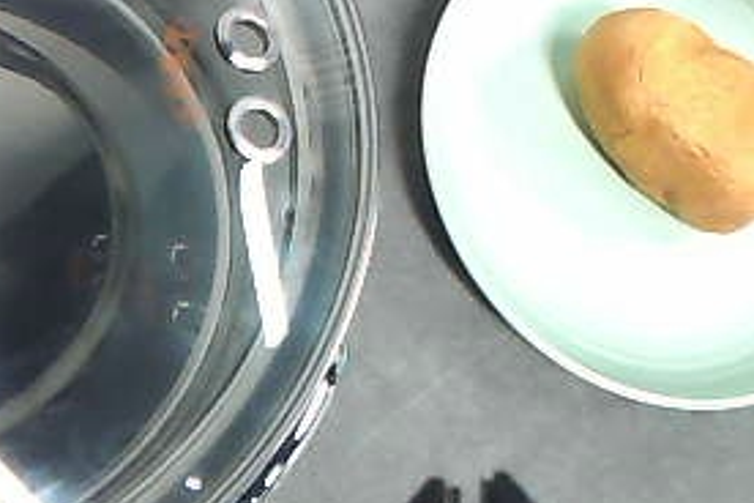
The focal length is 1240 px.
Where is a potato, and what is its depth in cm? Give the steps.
Position in the image: (684, 116)
Edge pixels: (633, 181), (727, 50)
Span in pixels = √((727 - 633)² + (181 - 50)²) = 161 px
Real span ≈ 6.0 cm
Distance from the camera = focal length × real span / span in pixels = 1240 × 6.0 / 161 = 46.2 cm
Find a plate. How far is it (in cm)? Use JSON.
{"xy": [673, 315], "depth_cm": 47.5}
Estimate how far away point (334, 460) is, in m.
0.424
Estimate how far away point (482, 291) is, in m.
0.458
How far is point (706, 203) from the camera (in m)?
0.464
